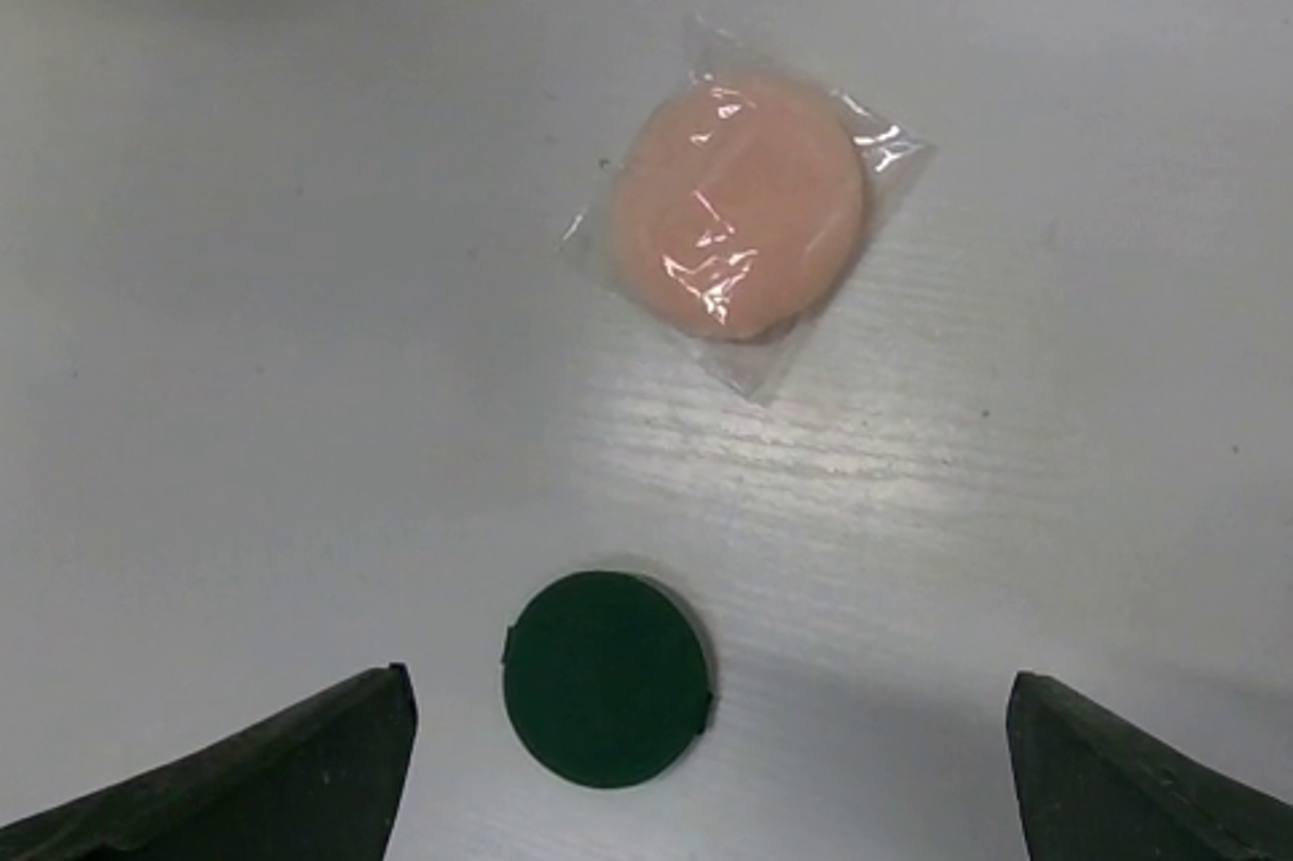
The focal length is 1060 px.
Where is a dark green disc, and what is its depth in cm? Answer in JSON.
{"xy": [610, 682], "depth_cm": 24.9}
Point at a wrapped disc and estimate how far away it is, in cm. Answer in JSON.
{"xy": [744, 207], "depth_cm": 23.4}
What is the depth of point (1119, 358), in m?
0.22
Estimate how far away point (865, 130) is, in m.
0.24
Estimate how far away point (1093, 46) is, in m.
0.22
